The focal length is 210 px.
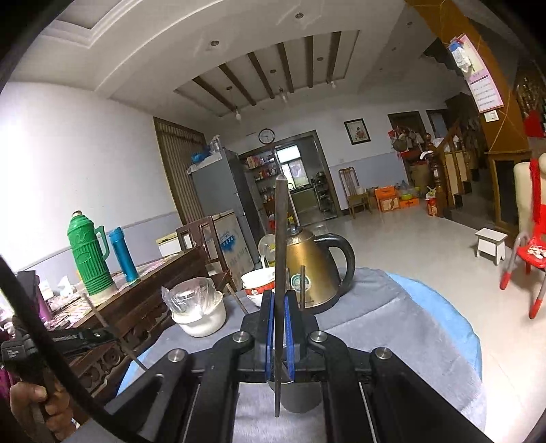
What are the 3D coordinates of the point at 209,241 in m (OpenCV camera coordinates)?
(-0.566, 0.005, 1.714)

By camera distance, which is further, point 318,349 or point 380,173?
point 380,173

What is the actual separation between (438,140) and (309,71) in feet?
7.520

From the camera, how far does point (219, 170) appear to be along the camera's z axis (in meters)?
2.841

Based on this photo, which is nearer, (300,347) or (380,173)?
(300,347)

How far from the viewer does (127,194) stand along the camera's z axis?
1.663 metres

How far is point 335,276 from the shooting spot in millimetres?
540

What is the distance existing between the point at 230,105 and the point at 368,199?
3.282 meters

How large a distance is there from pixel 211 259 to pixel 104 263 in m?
1.133

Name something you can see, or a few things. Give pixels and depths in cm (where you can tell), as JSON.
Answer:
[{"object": "thin chopstick", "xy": [302, 288]}, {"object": "holder", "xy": [297, 399], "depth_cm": 24.2}]

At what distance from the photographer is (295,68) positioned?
8.140 feet

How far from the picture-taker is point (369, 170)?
4152 mm

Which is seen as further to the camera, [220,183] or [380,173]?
[380,173]

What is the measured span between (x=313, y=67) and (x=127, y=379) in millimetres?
3899

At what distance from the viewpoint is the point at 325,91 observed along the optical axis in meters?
3.502

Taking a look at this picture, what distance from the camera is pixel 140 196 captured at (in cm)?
185.1

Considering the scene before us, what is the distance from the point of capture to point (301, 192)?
4.841m

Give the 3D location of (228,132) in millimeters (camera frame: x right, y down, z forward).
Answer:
(-1100, -2509, 4304)
